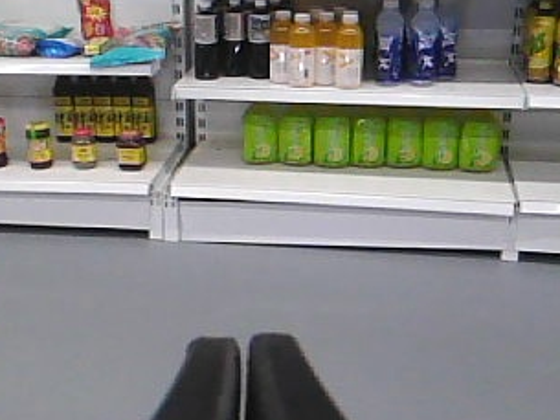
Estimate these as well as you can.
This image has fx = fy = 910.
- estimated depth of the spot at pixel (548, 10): 2.25 m
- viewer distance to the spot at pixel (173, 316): 2.03 m
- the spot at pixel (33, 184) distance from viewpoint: 2.38 m
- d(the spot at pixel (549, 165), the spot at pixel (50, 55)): 1.36 m
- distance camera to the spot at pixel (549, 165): 2.47 m
